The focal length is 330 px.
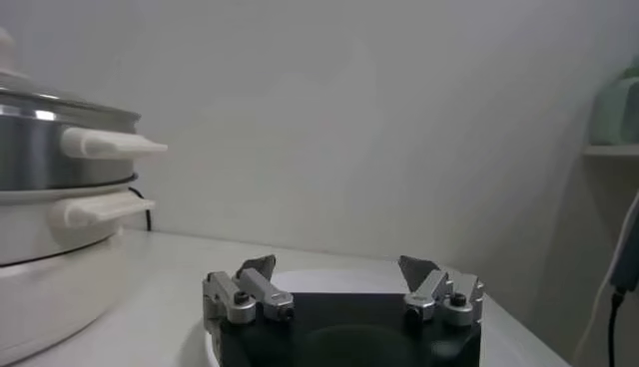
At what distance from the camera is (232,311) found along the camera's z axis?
139mm

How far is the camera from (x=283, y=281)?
0.433 m

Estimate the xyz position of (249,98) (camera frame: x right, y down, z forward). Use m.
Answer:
(-0.142, -0.171, 0.635)

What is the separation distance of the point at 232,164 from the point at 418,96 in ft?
1.269

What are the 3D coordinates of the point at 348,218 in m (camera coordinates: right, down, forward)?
(0.052, 0.064, 0.669)

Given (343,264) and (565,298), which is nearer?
(343,264)

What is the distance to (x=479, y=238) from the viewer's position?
0.680 meters

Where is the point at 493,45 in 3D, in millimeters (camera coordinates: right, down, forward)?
(326, -271, 628)

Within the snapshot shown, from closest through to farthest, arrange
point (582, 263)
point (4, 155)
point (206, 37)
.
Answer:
point (4, 155)
point (206, 37)
point (582, 263)

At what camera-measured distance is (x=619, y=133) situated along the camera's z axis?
60.0cm

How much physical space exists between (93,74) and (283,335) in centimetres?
71.1

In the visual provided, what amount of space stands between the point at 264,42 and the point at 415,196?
0.419 meters

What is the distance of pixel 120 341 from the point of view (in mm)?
309

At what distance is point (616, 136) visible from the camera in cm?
60.5

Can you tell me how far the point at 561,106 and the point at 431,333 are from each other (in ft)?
2.298

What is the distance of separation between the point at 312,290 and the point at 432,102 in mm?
428

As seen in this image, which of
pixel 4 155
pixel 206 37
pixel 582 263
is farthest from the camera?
pixel 582 263

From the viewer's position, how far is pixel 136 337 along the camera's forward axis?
12.57 inches

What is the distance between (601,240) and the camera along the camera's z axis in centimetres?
68.5

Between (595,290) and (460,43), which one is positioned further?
(595,290)

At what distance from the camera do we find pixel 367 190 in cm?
66.2

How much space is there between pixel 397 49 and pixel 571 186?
450mm

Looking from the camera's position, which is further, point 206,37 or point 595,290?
point 595,290
